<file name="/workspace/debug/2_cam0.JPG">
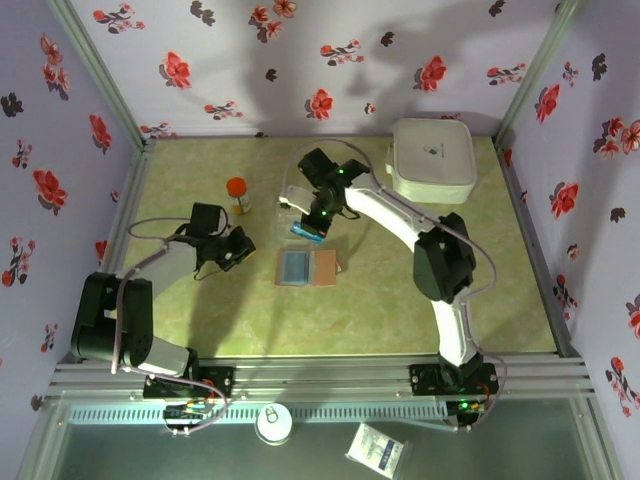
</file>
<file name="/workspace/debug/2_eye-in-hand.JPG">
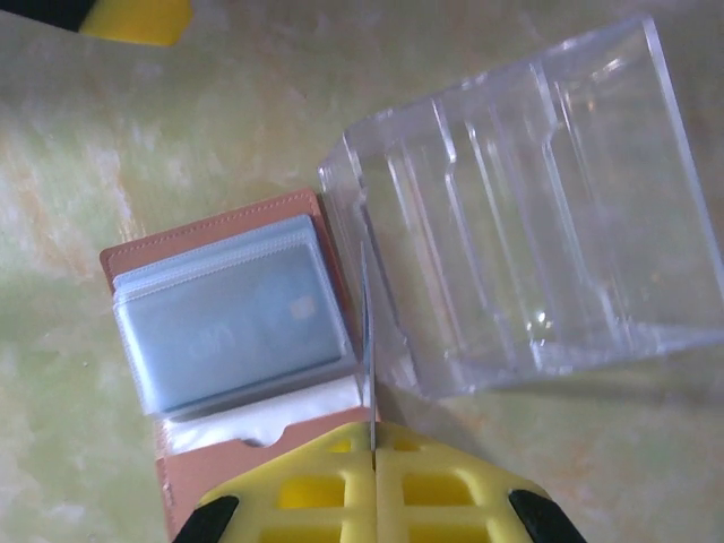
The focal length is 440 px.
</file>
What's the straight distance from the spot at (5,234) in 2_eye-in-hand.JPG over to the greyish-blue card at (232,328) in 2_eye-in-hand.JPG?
Approx. 12.7 cm
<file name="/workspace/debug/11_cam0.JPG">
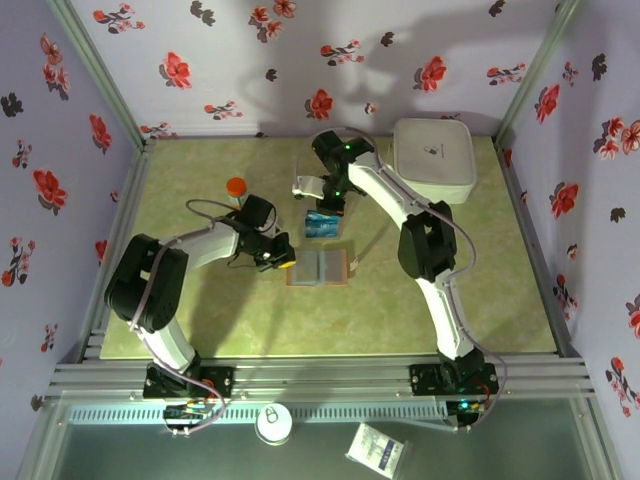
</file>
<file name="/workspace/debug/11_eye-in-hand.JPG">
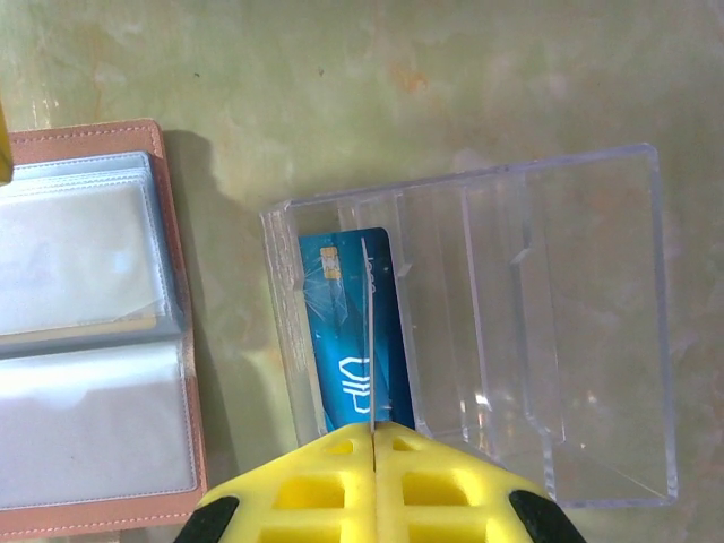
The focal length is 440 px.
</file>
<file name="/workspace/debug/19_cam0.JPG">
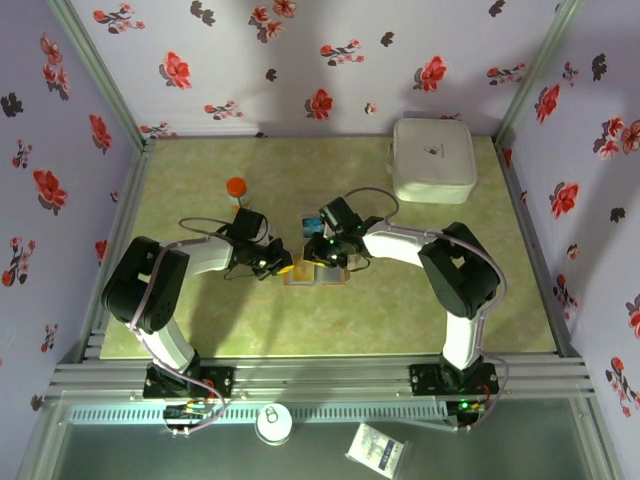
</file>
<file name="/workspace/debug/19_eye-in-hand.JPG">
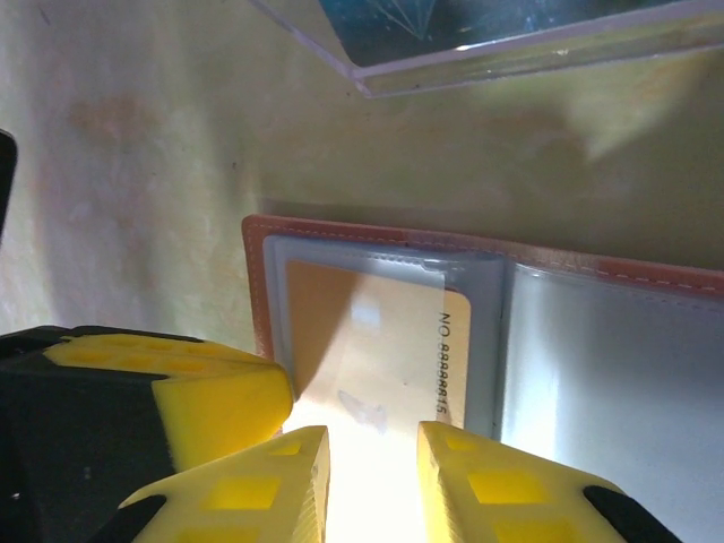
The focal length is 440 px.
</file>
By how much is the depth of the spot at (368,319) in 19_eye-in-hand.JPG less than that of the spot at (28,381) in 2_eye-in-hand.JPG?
10.6 cm
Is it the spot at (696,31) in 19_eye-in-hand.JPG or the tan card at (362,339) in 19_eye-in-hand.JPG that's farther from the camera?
The tan card at (362,339) in 19_eye-in-hand.JPG
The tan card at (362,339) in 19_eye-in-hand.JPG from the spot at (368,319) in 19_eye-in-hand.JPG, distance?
Approx. 0.6 cm
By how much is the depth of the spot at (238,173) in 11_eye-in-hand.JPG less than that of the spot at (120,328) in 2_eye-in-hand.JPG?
3.7 cm
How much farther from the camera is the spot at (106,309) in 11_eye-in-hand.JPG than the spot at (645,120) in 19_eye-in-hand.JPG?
9.1 cm
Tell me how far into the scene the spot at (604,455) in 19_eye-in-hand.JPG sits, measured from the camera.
Approx. 8.7 cm
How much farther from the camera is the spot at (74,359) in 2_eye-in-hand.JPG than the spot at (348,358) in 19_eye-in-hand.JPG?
9.7 cm
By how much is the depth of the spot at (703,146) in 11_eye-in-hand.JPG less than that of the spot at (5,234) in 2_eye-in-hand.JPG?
3.6 cm
